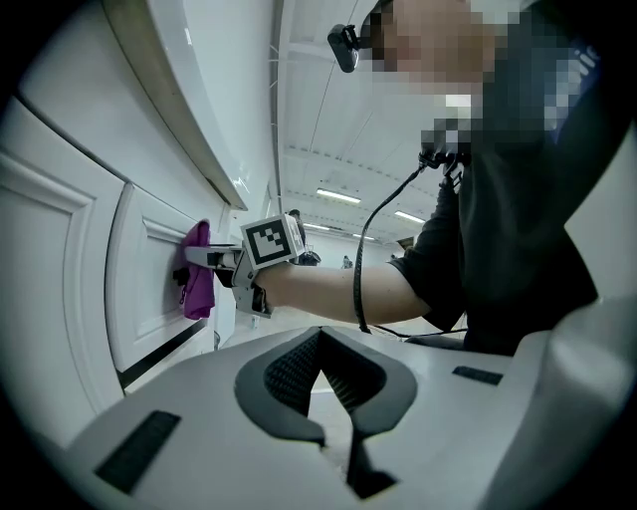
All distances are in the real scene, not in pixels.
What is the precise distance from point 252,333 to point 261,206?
2349 mm

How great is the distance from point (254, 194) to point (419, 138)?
2940 mm

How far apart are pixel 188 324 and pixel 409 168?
153.57 inches

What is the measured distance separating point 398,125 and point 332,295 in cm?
294.0

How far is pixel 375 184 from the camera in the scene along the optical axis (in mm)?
3491

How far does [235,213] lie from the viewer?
1.021 m

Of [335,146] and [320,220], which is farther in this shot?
[320,220]

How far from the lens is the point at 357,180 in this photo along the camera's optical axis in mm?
3471

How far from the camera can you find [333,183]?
379.6 centimetres

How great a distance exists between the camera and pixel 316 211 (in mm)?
5188

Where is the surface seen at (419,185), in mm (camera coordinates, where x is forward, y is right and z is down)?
(3139, 2497, -1700)

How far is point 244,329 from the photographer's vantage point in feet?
3.776

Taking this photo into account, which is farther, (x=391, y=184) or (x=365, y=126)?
(x=391, y=184)

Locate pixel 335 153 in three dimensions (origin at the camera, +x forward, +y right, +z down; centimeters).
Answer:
(276.1, 35.3, -207.3)

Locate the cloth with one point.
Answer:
(200, 274)

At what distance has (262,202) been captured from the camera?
9.059 ft

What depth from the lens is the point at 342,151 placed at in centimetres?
267.7

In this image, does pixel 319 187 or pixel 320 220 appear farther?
pixel 320 220
